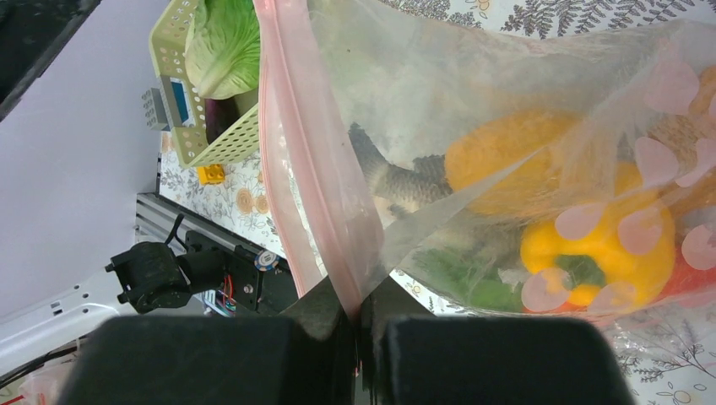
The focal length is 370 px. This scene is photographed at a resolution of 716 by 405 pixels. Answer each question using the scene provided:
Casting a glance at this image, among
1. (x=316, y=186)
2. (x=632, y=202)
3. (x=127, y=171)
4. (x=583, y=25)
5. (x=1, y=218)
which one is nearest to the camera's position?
(x=316, y=186)

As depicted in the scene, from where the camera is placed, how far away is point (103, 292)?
44.5cm

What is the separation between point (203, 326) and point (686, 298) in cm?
33.3

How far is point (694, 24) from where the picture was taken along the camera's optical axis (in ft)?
0.806

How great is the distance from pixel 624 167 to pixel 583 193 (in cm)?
3.3

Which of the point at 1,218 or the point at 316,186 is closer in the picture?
the point at 316,186

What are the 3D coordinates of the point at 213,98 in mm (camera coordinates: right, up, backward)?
(-198, 145, -485)

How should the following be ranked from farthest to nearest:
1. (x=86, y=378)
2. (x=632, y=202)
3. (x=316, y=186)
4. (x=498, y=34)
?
1. (x=498, y=34)
2. (x=632, y=202)
3. (x=316, y=186)
4. (x=86, y=378)

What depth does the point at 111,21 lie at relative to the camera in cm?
62.9

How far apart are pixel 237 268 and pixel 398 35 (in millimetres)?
396

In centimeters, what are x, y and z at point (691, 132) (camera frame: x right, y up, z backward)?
(22.5, 5.0, -24.7)

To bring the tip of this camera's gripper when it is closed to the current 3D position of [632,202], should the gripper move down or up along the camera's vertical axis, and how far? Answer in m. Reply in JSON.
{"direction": "up", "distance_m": 0.021}

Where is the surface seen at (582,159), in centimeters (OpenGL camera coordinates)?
(16.5, 3.6, -27.2)

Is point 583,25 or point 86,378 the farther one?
point 583,25

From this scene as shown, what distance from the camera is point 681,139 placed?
9.83 inches

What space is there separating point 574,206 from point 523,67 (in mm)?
129

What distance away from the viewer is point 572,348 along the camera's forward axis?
3.1 centimetres

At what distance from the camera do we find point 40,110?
1.920ft

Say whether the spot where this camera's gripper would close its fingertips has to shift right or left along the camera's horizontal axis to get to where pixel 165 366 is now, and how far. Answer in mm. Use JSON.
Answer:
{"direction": "left", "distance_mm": 16}

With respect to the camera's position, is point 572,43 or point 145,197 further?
point 145,197

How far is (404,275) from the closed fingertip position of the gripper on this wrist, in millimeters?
252

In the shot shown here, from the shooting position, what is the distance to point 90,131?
2.133ft

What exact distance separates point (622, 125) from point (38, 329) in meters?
0.610

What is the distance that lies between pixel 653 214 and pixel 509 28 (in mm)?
187

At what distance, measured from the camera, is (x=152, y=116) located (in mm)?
612

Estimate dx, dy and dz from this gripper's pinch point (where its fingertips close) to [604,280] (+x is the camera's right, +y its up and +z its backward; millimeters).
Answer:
(168, -32, -98)

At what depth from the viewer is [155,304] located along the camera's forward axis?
47.3cm
